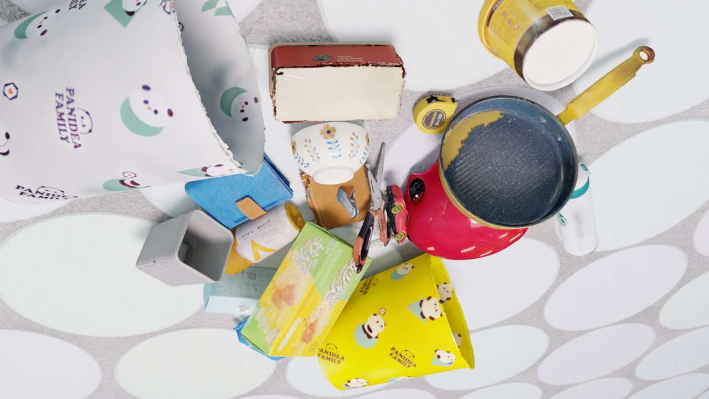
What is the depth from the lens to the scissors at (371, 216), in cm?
83.3
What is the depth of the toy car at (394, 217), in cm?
82.6
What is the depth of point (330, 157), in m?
0.688
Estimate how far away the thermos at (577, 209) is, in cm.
93.8
